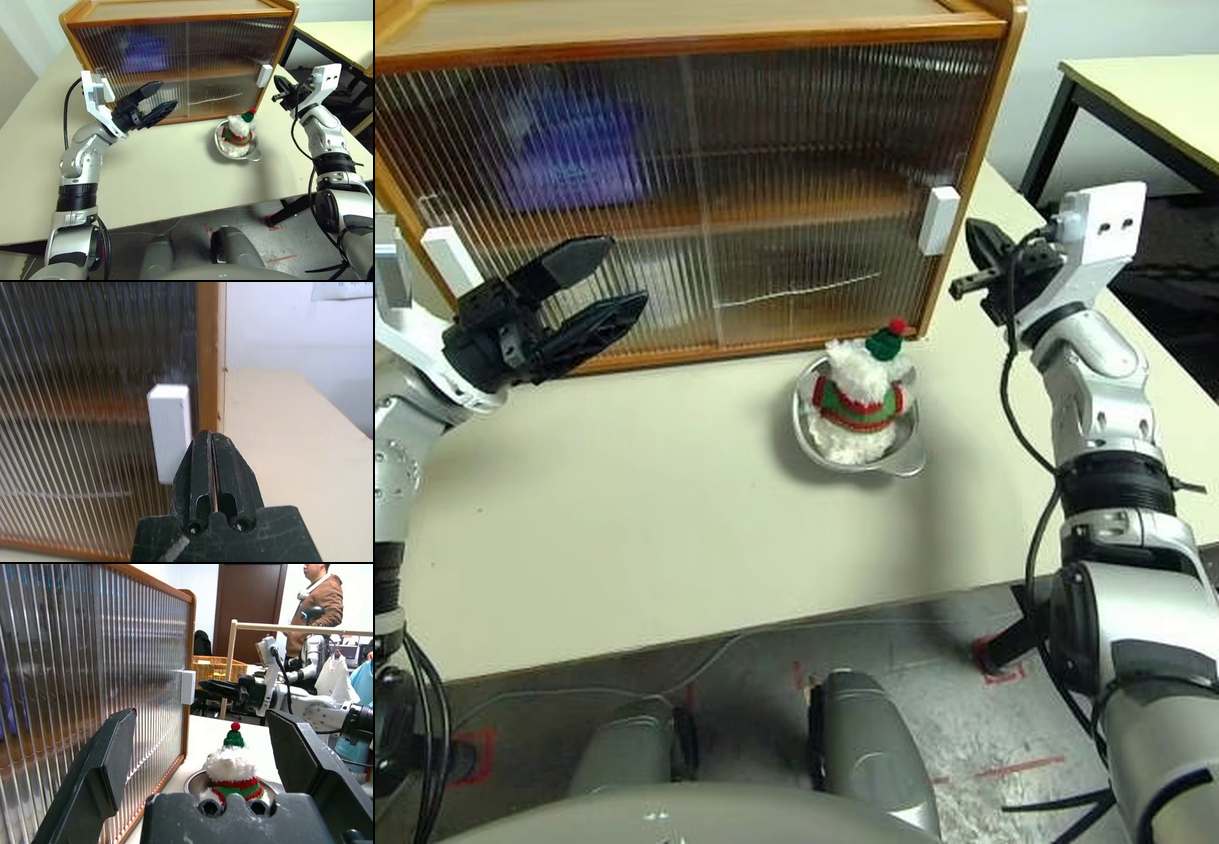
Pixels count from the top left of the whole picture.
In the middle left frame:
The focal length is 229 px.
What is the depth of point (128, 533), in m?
0.172
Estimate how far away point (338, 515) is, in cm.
26.0
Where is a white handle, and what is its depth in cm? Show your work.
Pixel: (169, 430)
Edge pixels: (152, 435), (192, 432)
Span in pixels = √((192 - 152)² + (435 - 432)²) = 40 px
Real span ≈ 2.1 cm
Distance = focal length · real span / span in pixels = 229 · 2.1 / 40 = 12.0 cm
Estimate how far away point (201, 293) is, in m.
0.104
